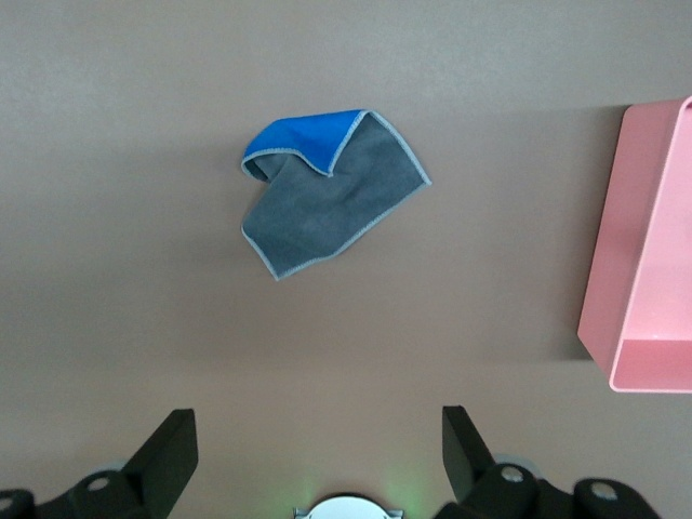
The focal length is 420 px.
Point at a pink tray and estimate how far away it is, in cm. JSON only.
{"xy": [616, 335], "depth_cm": 46.5}
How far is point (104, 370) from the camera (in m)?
0.621
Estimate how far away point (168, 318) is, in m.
0.584
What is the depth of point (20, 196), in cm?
52.9
